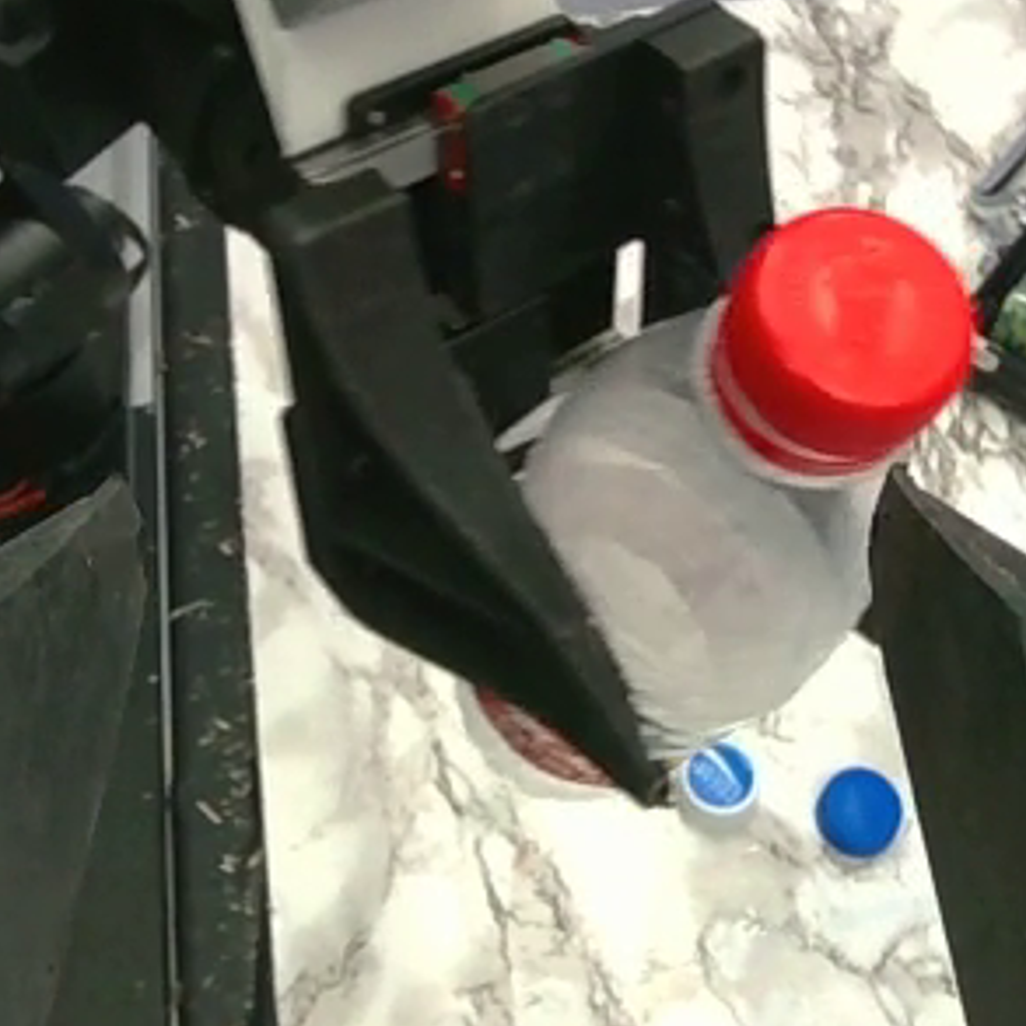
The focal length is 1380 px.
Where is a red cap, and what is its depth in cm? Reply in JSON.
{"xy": [845, 337], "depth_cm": 17.0}
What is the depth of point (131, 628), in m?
0.147
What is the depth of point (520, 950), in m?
0.476
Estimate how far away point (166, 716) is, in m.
0.531
